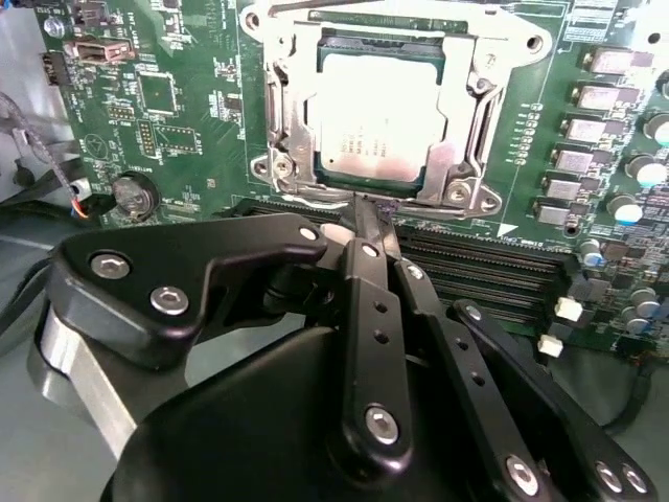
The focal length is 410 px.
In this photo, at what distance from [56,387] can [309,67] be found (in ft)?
0.390

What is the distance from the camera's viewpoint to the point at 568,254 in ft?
0.530

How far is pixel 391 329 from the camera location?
0.283 ft

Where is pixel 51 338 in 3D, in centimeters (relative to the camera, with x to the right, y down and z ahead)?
(-5.0, 1.6, 7.2)

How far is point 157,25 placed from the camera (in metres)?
0.156

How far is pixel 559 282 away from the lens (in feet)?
0.519

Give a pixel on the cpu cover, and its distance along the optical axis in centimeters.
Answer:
(467, 104), 13.7 centimeters

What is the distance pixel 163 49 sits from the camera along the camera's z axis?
0.525ft

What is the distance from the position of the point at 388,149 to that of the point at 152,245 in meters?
0.095

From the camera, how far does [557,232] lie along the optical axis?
0.519 ft

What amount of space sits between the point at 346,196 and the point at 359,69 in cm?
4.9

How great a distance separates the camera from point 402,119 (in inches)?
5.65

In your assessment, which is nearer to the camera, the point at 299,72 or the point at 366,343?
the point at 366,343

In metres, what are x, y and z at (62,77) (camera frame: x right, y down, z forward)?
(-0.116, -0.073, 0.175)

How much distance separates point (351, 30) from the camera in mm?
135

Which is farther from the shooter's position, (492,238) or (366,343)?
(492,238)

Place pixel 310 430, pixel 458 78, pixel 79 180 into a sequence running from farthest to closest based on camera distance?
1. pixel 79 180
2. pixel 458 78
3. pixel 310 430
